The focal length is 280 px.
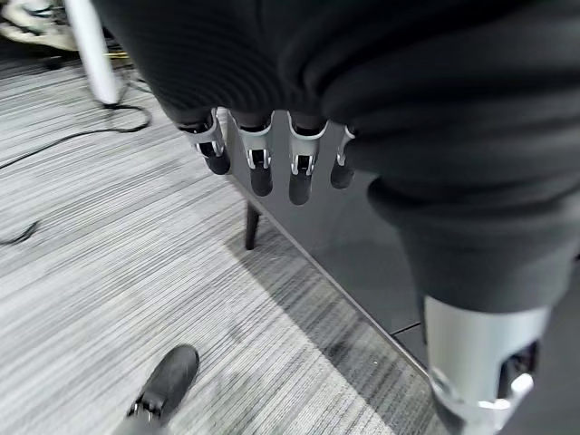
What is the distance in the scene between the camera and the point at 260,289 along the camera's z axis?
0.676m

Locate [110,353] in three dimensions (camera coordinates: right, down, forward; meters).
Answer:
(-0.354, 0.229, 0.541)

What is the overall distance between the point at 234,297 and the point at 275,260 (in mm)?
140

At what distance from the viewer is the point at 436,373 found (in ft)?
0.309

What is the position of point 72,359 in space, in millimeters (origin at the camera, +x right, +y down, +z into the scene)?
(-414, 232, 523)

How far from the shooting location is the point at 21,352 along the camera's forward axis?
512 millimetres

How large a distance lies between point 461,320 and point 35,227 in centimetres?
85.5

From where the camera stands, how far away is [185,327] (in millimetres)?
593

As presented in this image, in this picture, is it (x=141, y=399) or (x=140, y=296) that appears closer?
(x=141, y=399)

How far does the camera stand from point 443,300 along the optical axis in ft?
0.251

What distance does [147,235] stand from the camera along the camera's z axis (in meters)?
0.690

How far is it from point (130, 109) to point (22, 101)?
295 millimetres

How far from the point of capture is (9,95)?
82.6cm

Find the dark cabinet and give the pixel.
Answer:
(362,236)

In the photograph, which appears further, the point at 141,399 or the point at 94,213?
the point at 94,213

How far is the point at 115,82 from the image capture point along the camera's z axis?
2.726 ft

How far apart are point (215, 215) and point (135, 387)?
41.7cm

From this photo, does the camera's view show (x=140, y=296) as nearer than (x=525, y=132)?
No
